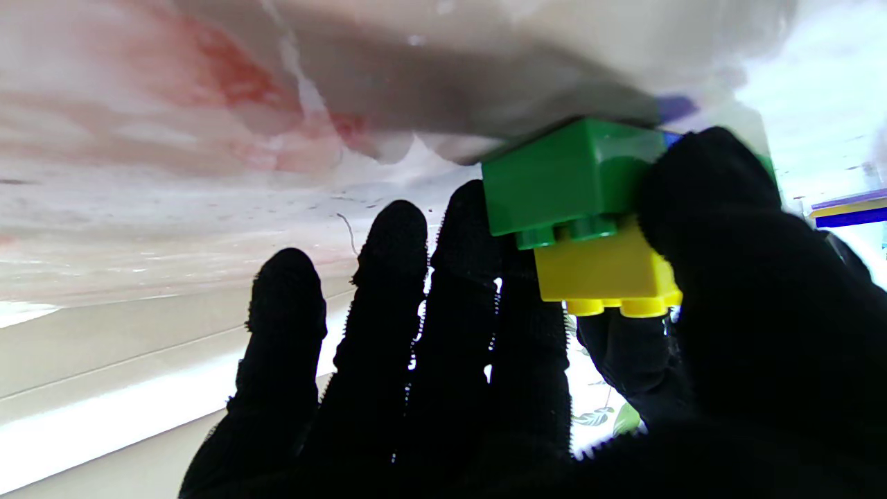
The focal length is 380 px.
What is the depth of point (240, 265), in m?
0.251
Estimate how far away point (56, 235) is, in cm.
10.9
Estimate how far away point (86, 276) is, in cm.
19.1
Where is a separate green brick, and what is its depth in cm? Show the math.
Location: (558, 182)
Edges: (568, 125), (586, 240)
Size in pixels = √((586 − 568)² + (240 − 125)²) = 116 px
Real size ≈ 2.4 cm
Depth = focal length × real size ÷ size in pixels = 380 × 2.4 ÷ 116 = 7.9 cm
